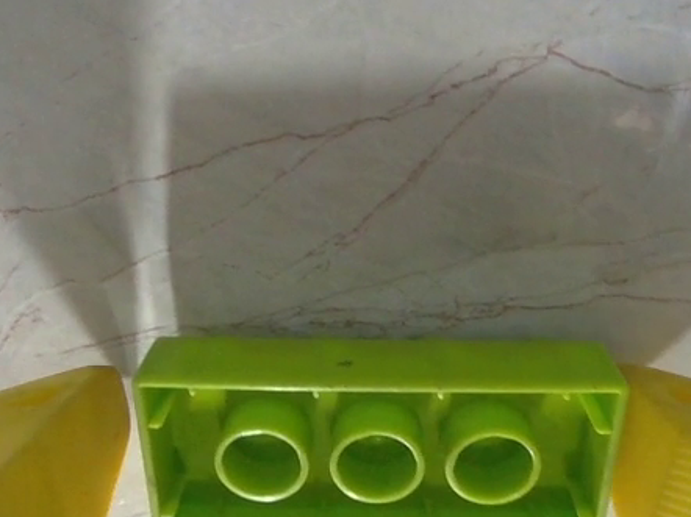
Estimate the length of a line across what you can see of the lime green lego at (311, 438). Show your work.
Actual span ≈ 6.4 cm
Edges: (141, 438), (618, 438)
Span in the image = 618 - 141 = 477 px
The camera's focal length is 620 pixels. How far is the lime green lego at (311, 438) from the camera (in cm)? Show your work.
Depth = focal length · actual span / span in the image = 620 · 6.4 / 477 = 8.3 cm
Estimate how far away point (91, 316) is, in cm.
9.2
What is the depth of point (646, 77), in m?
0.078
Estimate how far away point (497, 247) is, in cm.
8.7
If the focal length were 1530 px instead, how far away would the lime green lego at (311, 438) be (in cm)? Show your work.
Depth = focal length · actual span / span in the image = 1530 · 6.4 / 477 = 20.5 cm
